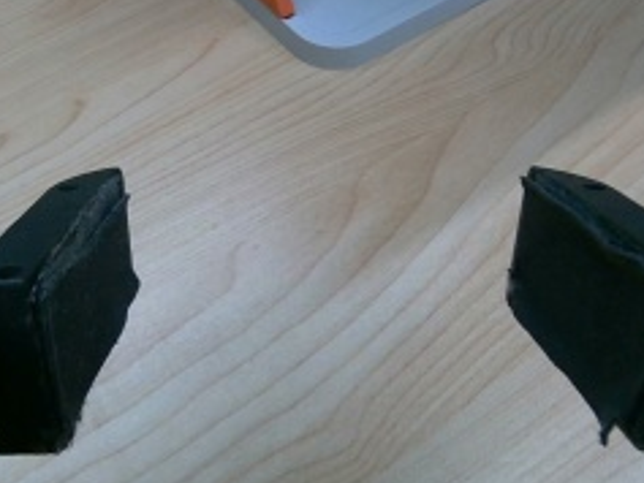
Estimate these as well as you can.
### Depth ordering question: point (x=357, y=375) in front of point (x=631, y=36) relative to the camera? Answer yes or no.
Yes

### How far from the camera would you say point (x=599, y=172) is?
Close to 0.227 m.

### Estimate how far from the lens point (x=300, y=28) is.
Roughly 0.247 m from the viewpoint.

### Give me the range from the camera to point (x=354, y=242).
Approximately 0.207 m.

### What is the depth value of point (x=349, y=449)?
It's 0.171 m away.

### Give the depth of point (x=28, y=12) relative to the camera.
It's 0.263 m away.

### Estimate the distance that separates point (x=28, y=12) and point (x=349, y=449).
Roughly 0.239 m.

